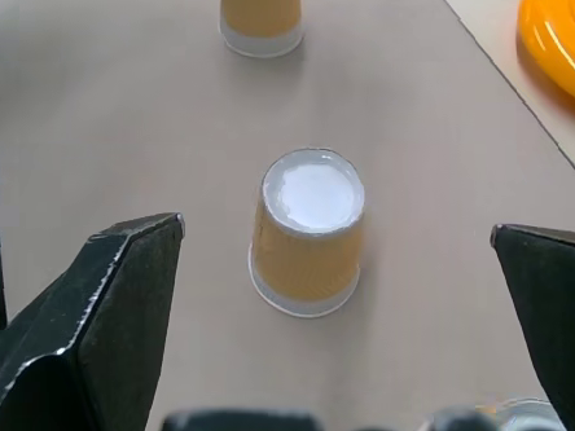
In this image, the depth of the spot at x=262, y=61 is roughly 41.5 cm.
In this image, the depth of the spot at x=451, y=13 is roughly 46.0 cm.
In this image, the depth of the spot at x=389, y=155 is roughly 37.3 cm.
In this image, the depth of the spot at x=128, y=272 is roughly 7.3 cm.
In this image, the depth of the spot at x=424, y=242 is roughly 33.6 cm.
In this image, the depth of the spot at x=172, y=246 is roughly 9.6 cm.
